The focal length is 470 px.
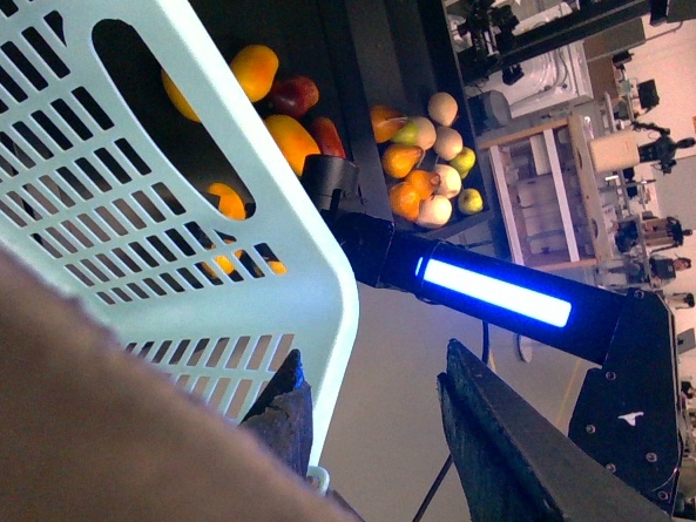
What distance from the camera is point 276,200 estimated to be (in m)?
0.224

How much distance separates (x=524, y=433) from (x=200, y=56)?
181 mm

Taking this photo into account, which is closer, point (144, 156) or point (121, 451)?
point (121, 451)

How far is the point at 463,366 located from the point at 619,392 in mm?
257

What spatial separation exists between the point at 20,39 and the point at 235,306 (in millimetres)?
166

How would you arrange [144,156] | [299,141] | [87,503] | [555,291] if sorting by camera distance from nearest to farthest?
[87,503] < [144,156] < [555,291] < [299,141]

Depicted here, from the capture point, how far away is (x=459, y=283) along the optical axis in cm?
36.5

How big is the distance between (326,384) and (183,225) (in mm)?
117

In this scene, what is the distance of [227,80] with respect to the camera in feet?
0.643

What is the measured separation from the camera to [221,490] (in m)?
0.086

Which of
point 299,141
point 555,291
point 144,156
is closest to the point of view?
point 144,156

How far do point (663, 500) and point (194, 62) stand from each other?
12.78 inches

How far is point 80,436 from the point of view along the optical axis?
106mm

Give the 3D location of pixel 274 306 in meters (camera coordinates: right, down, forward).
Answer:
(-0.042, 0.026, 0.267)

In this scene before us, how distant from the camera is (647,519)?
5.4 centimetres

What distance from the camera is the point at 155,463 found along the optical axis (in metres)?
0.096

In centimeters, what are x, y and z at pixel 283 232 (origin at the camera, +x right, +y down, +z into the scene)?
(-3.2, -1.4, 23.6)

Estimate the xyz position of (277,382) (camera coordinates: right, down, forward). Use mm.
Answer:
(-14, 24, 93)

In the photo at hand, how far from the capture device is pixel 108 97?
0.702 ft

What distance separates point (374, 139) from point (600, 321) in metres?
0.645

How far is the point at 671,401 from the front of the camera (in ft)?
0.894

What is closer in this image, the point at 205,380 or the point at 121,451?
the point at 121,451
